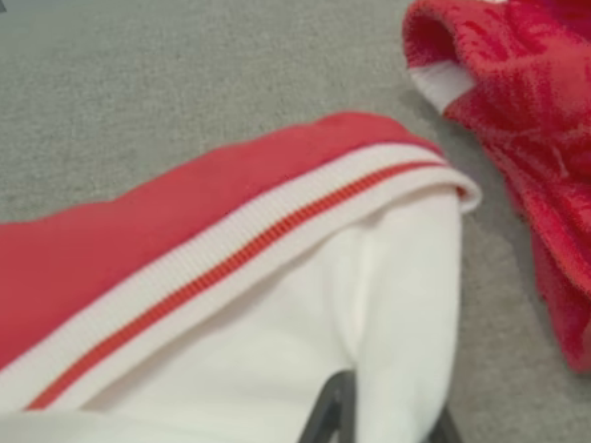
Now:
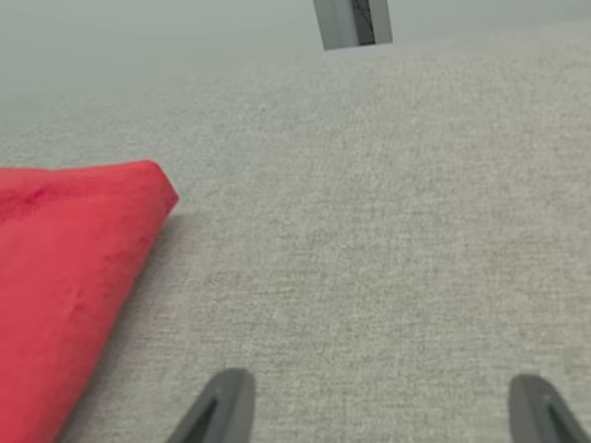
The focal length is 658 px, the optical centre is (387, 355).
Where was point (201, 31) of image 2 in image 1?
out of view
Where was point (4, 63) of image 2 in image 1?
out of view
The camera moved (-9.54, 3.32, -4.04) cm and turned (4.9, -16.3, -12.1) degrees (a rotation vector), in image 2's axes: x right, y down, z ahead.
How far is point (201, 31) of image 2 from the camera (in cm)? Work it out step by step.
In image 1: out of view, so can't triangulate
Estimated depth ≈ 65.5 cm
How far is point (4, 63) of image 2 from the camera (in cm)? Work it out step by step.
In image 1: out of view, so can't triangulate
Estimated depth ≈ 68.9 cm
